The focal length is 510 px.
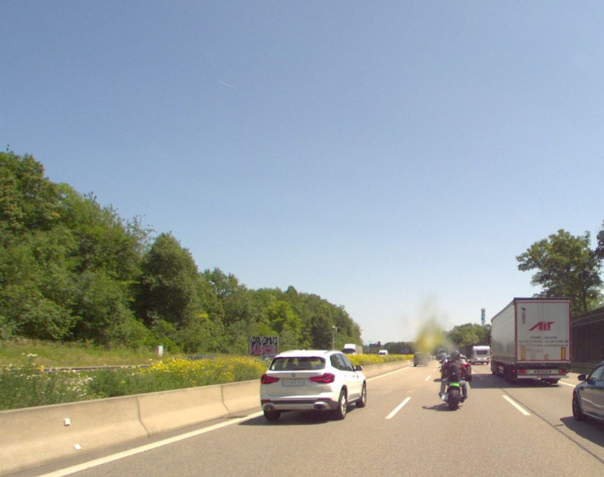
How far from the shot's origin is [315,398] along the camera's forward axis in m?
10.7

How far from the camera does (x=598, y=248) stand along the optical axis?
6629 centimetres

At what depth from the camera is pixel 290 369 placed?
12.9 metres

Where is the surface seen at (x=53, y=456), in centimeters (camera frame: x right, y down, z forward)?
(-351, 322, 837)

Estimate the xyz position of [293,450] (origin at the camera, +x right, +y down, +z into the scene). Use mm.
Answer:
(-148, 3378, 8252)

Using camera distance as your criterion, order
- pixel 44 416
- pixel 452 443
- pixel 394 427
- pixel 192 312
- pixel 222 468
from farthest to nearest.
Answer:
pixel 192 312 > pixel 394 427 > pixel 44 416 > pixel 452 443 > pixel 222 468

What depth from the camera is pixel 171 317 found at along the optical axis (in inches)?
2734

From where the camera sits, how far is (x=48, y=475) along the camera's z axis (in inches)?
296

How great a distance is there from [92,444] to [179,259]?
6180cm

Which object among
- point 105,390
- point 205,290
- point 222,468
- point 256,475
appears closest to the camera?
point 256,475

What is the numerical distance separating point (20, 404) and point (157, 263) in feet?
202

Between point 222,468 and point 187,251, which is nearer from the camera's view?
point 222,468

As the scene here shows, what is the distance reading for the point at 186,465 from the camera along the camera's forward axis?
7612mm

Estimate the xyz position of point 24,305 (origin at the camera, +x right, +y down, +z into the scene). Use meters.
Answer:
(-20.60, 5.82, 47.95)

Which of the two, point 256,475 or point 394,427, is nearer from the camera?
point 256,475

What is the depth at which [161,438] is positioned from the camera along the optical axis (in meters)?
10.4

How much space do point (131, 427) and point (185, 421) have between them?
173 cm

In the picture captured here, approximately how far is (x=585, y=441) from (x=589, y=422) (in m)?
2.34

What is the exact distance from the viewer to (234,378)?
51.1 feet

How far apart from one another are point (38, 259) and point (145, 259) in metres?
16.8

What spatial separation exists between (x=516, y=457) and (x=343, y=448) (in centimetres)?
290

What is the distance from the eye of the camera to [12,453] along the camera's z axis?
7.93 m

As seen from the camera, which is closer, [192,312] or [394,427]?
[394,427]
